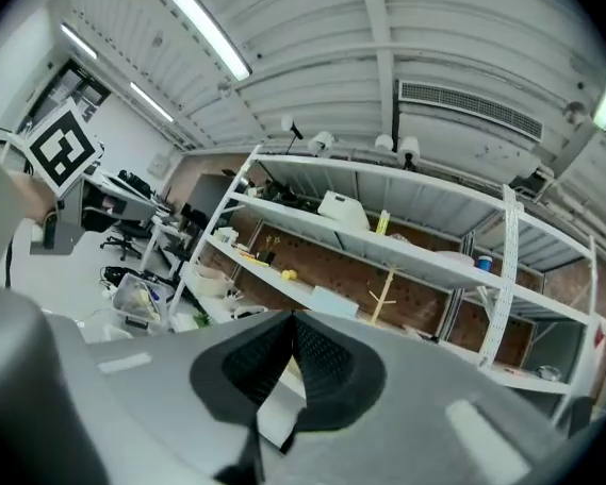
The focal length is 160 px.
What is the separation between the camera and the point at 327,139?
1124 millimetres

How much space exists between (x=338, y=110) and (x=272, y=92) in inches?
34.26

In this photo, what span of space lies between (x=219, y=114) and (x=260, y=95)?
114.2 cm

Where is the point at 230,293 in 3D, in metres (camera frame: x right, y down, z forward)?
(-0.520, 0.373, 1.082)

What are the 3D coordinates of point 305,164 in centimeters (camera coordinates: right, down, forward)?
(1.9, -57.2, 109.6)

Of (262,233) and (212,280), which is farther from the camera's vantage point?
(262,233)

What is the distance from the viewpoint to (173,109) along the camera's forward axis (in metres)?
2.11

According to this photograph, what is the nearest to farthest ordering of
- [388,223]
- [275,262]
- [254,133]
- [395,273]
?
1. [395,273]
2. [388,223]
3. [275,262]
4. [254,133]

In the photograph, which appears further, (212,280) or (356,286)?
(356,286)

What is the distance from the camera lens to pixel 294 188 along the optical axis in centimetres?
166.8

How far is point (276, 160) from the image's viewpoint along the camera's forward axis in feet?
3.96

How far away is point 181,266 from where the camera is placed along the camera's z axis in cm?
182.0

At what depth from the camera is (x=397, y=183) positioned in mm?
898

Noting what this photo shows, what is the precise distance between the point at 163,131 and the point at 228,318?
498.2 cm

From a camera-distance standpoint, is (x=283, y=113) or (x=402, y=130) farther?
(x=283, y=113)

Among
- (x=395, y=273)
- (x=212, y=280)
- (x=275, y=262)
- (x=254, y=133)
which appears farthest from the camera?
(x=254, y=133)

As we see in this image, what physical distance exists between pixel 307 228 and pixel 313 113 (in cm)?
157.2

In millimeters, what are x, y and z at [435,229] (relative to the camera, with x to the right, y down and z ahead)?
(1104, -95, 1138)

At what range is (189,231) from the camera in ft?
7.32

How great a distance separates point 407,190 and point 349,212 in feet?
1.50

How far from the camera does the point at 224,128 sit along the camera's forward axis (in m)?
2.55

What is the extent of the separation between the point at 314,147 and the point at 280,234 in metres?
0.95

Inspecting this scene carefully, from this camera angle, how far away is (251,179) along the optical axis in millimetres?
2219
